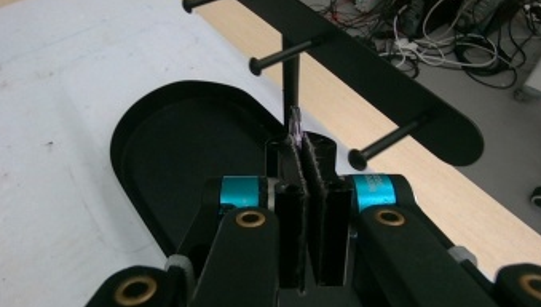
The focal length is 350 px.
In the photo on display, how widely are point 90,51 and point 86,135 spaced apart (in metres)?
0.145

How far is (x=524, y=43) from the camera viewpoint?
159.8 cm

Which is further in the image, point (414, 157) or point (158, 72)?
point (158, 72)

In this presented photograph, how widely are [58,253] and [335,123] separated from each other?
310mm

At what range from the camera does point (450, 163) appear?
148mm

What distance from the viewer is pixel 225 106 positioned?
1.286 ft

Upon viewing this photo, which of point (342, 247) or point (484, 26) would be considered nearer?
point (342, 247)

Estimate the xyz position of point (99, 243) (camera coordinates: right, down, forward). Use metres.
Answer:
(-0.152, 0.080, 0.304)

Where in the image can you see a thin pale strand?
(294, 122)

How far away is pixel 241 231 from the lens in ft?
0.214

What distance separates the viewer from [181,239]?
12.13 inches

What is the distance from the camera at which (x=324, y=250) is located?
0.253ft

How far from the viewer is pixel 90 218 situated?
0.318 m

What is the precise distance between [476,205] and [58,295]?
1.292 ft

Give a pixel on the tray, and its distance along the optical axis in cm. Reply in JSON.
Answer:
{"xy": [163, 130], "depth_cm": 37.6}

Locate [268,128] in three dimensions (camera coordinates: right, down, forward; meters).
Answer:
(-0.002, -0.026, 0.366)

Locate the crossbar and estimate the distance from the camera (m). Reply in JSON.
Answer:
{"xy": [369, 71], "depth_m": 0.163}

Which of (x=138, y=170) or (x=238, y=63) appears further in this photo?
(x=238, y=63)

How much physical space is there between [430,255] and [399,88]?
11.0 cm

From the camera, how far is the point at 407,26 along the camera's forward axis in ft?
5.027
